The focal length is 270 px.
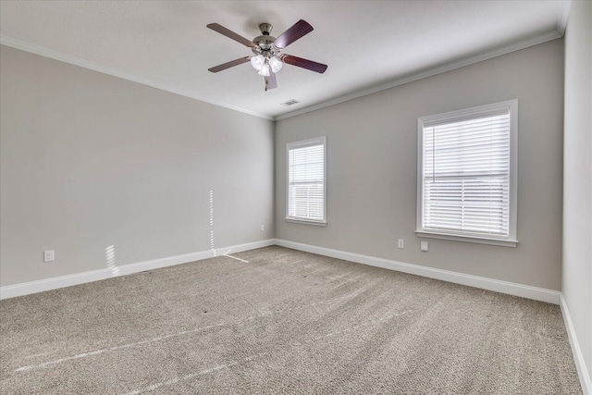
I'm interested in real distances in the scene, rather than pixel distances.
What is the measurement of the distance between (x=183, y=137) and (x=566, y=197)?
15.2ft

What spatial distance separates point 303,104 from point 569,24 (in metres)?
3.38

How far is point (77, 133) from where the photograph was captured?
3311 mm

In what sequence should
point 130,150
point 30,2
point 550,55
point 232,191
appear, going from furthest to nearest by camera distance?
point 232,191
point 130,150
point 550,55
point 30,2

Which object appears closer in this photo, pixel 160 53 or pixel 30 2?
pixel 30 2

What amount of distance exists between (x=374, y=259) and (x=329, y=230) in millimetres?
935

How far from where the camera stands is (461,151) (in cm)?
326

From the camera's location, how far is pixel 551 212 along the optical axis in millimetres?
2699

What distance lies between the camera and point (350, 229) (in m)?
4.44

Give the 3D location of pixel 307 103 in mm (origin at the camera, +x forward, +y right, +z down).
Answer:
(4797, 203, -1657)

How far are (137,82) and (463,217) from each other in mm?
4613

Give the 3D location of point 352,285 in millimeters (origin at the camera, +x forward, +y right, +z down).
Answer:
(3287, 685, 1057)

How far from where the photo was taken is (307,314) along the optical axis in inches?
99.3

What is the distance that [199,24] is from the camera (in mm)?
2561

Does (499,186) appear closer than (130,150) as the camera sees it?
Yes

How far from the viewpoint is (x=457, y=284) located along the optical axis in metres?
3.27

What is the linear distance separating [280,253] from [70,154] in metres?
3.29

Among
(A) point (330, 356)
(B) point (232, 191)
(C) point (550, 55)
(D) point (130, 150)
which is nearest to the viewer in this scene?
(A) point (330, 356)

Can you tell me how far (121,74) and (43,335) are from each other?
123 inches

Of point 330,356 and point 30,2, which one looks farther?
point 30,2

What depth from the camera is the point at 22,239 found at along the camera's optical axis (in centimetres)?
295

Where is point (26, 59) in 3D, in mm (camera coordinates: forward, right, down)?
(2969, -2930, -1498)

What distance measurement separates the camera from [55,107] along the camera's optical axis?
315cm
